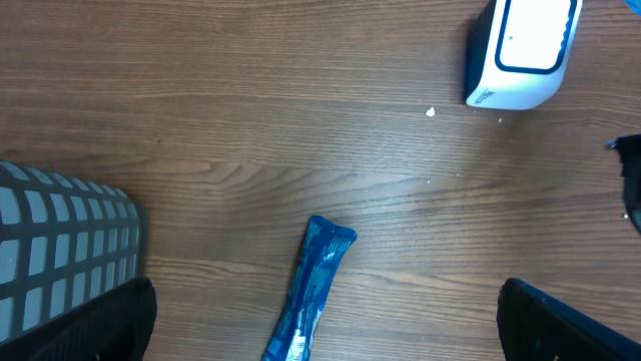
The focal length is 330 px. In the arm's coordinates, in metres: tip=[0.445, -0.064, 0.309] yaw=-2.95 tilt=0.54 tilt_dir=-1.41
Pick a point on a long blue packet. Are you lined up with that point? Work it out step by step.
Long blue packet: at (331, 239)
Where the gripper would land: (317, 232)
Gap right in the picture ≈ 0.016 m
Gap up in the picture ≈ -0.008 m
Picture right, in the arm's axes = (cos(yaw), sin(yaw)) = (cos(-2.95), sin(-2.95)) = (-0.982, -0.190)
Picture up, in the arm's axes = (-sin(yaw), cos(yaw)) = (0.190, -0.982)
Move = gap right * picture right + gap up * picture up = 0.016 * (-0.982, -0.190) + (-0.008) * (0.190, -0.982) = (-0.017, 0.005) m
New position = tip + move = (0.445, -0.064) + (-0.017, 0.005) = (0.428, -0.059) m
Length of the move = sqrt((-0.017)^2 + 0.005^2) = 0.018 m
Lined up (within 0.02 m)? 0.018 < 0.02, so yes
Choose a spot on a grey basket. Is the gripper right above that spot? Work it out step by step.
Grey basket: at (72, 221)
Where the gripper would land: (317, 232)
Gap right in the picture ≈ -0.196 m
Gap up in the picture ≈ 0.016 m
Picture right, in the arm's axes = (cos(yaw), sin(yaw)) = (cos(-2.95), sin(-2.95)) = (-0.982, -0.190)
Picture up, in the arm's axes = (-sin(yaw), cos(yaw)) = (0.190, -0.982)
Move = gap right * picture right + gap up * picture up = -0.196 * (-0.982, -0.190) + 0.016 * (0.190, -0.982) = (0.196, 0.022) m
New position = tip + move = (0.445, -0.064) + (0.196, 0.022) = (0.641, -0.042) m
Length of the move = sqrt(0.196^2 + 0.022^2) = 0.197 m
Lined up (within 0.02 m)? 0.197 >= 0.02, so no
